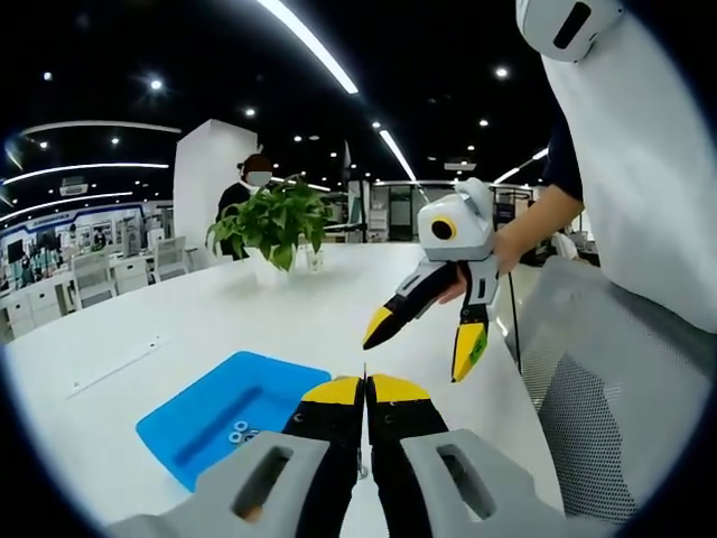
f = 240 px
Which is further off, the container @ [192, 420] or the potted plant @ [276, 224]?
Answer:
The potted plant.
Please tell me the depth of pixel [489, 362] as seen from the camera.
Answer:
11.1 inches.
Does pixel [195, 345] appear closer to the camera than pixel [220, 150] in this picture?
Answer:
Yes.
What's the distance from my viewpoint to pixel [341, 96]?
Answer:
110.9 inches.
